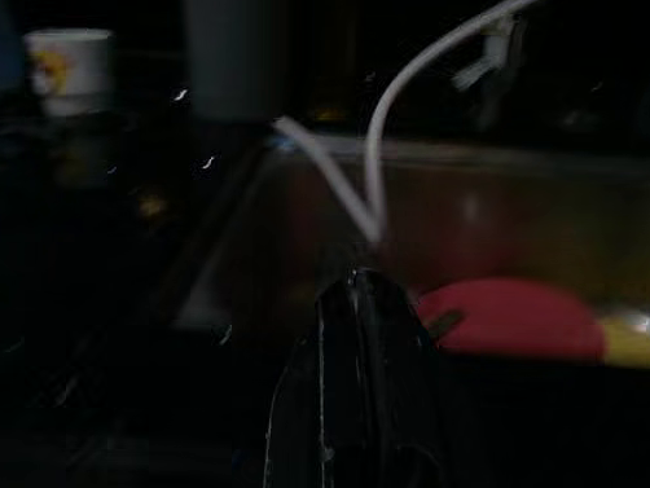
- Quick one: depth of the surface at (352, 33)?
a: 1330 millimetres b: 580 millimetres c: 383 millimetres d: 878 millimetres
- b: 580 millimetres
- What's the depth of the surface at (343, 333) in this frame?
a: 150 millimetres b: 88 millimetres
- b: 88 millimetres
- Please give distance of the surface at (343, 333) from the surface at (225, 23).
a: 342 millimetres b: 227 millimetres c: 516 millimetres
- c: 516 millimetres
- is the surface at (376, 165) further away than 1000 millimetres from cam
a: Yes b: No
- b: No
